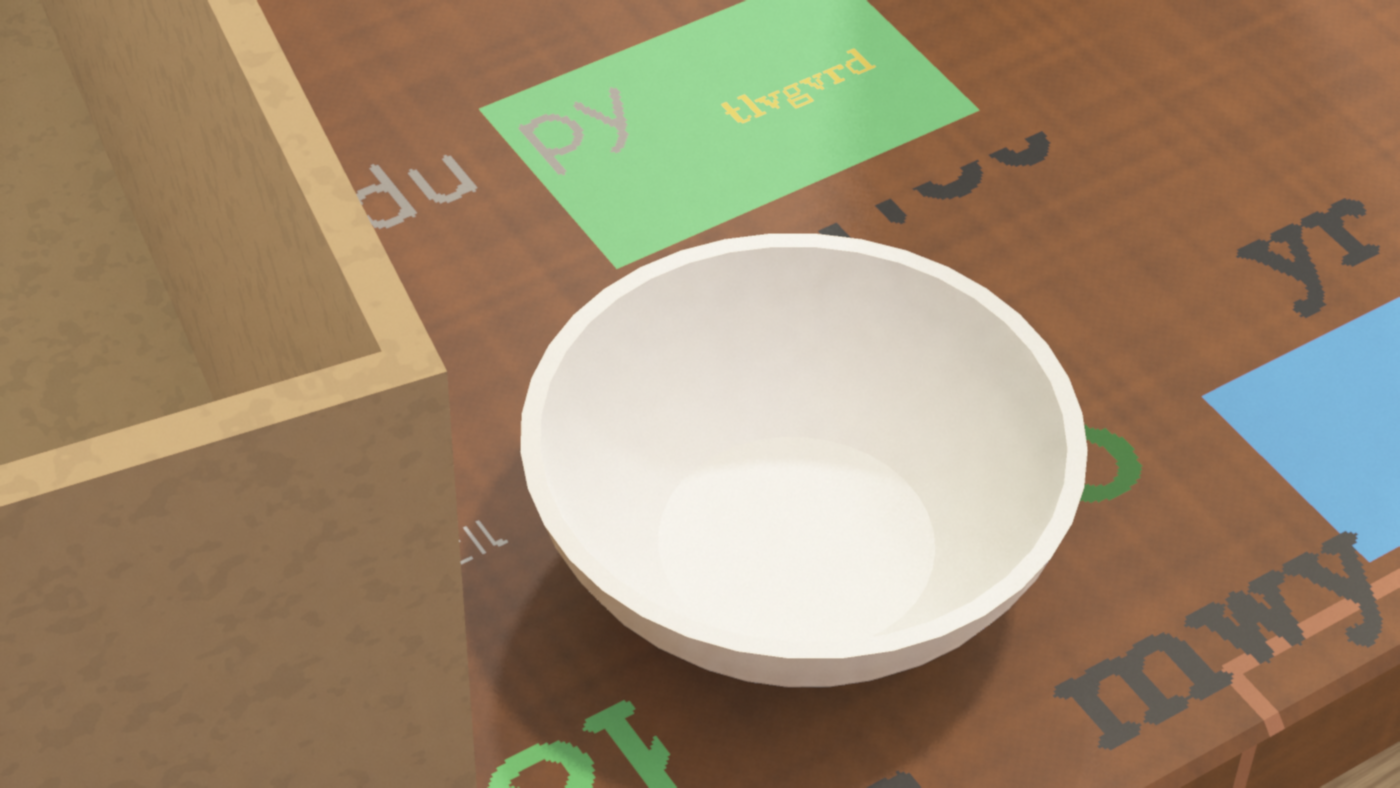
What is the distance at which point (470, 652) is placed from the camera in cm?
45.2

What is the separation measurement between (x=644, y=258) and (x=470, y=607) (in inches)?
3.27

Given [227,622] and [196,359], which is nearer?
[227,622]

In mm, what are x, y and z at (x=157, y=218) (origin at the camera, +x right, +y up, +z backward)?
(-91, 29, -482)

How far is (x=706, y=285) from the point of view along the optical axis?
0.471 m

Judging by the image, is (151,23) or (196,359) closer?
(151,23)

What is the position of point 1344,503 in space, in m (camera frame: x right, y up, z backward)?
(0.106, -0.018, -0.475)

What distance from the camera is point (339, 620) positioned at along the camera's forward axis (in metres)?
0.353

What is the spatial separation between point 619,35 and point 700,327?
0.321ft

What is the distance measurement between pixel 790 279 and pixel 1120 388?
6.2cm

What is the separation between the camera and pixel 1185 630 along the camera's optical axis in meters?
0.457

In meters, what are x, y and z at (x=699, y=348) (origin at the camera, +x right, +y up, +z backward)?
(0.000, 0.007, -0.475)

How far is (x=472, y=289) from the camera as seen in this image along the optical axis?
0.505 metres

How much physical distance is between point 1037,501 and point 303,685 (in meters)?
0.137

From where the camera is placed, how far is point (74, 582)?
328 millimetres

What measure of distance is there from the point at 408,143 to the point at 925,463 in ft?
0.401

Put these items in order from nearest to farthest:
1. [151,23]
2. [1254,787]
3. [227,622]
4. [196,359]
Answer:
1. [227,622]
2. [151,23]
3. [1254,787]
4. [196,359]

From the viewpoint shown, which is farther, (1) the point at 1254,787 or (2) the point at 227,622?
(1) the point at 1254,787

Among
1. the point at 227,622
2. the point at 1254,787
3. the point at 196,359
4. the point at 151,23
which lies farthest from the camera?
the point at 196,359

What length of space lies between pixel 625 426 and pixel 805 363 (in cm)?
3.3

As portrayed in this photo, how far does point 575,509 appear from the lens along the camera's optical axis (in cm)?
44.9

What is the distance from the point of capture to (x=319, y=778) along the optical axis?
0.374 metres

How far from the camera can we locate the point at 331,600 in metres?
0.349
